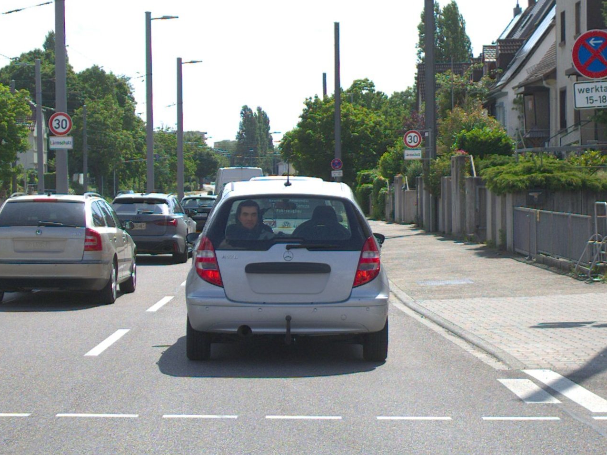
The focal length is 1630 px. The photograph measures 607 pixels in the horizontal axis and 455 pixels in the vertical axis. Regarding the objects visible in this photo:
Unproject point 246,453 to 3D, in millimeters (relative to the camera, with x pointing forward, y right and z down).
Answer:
(9477, -330, 1301)

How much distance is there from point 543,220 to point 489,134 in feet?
70.7

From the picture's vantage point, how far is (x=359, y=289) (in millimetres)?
13331

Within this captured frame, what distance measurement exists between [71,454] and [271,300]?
4105 mm

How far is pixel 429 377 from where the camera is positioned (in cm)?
1329

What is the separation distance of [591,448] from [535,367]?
430 centimetres

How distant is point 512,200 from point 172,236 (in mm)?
8471

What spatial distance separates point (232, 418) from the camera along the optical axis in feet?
35.2

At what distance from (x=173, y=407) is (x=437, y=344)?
5291 millimetres

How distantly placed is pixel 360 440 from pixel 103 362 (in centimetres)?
470

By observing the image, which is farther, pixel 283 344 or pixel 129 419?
pixel 283 344

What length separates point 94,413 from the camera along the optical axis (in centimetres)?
1094

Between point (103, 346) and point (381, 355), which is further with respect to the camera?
point (103, 346)

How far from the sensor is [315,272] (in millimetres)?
13262

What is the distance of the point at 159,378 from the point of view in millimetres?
12998

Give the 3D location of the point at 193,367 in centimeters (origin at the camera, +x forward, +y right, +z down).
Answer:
(1376, -93, 117)

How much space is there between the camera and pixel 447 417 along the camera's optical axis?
10.9m

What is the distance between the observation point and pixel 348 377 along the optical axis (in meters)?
13.2

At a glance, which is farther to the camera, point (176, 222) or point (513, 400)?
point (176, 222)

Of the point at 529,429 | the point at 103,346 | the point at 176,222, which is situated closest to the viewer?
the point at 529,429

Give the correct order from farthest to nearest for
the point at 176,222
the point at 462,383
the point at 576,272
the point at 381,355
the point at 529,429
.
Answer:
1. the point at 176,222
2. the point at 576,272
3. the point at 381,355
4. the point at 462,383
5. the point at 529,429

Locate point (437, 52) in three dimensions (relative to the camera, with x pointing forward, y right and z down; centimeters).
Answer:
(5366, 442, -574)

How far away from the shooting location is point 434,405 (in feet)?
38.2
